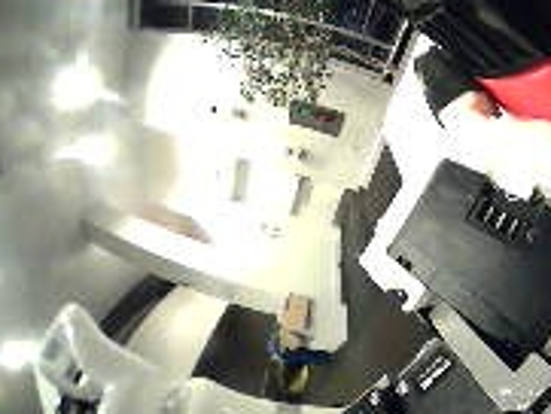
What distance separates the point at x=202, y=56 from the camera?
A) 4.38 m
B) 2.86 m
B
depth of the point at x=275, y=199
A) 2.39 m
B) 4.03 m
B
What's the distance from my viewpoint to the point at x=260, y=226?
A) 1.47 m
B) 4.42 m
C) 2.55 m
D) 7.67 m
B
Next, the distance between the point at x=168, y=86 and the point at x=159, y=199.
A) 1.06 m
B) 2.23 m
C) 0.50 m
B
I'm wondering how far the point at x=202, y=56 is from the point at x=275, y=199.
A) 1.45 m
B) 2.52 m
B
